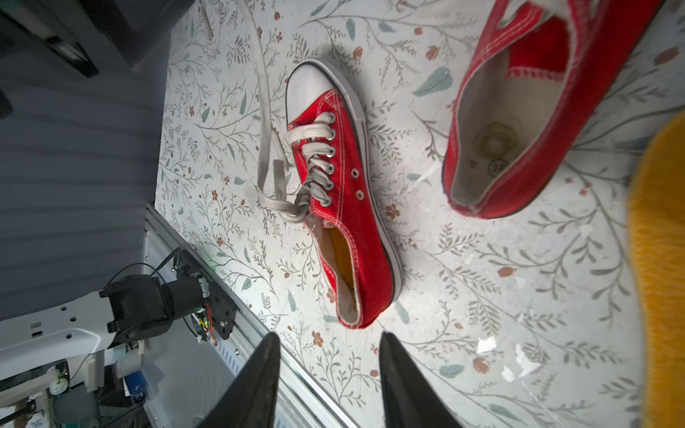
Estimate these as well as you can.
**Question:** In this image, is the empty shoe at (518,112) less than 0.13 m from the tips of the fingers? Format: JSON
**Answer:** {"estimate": false}

